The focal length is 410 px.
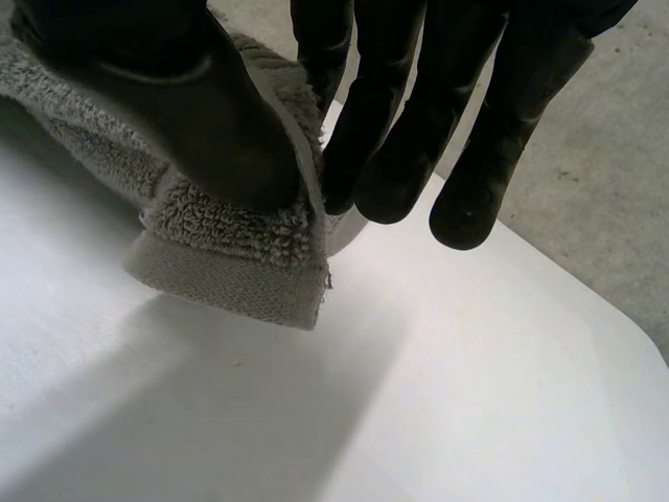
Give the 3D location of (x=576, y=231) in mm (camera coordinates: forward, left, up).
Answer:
(602, -362, 23)

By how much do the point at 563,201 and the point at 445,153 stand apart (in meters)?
0.186

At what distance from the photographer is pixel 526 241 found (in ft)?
2.072

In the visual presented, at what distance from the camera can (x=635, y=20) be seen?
51.0 cm

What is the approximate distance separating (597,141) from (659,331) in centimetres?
28.9

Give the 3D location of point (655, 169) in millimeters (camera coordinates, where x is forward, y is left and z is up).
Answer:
(542, -432, 103)

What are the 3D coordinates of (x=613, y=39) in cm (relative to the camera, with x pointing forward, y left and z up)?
(52.4, -36.3, 26.8)

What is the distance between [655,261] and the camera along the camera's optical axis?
0.570 meters

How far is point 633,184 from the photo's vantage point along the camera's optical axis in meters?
0.556

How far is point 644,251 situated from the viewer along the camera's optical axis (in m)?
0.572

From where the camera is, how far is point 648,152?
54.0 cm

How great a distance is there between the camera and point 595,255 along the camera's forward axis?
600 mm

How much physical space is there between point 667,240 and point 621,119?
176mm

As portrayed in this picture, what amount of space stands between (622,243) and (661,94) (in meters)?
0.198

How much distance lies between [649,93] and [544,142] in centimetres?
13.0

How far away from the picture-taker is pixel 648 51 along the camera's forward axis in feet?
1.681

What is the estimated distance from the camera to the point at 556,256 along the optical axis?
0.624 m
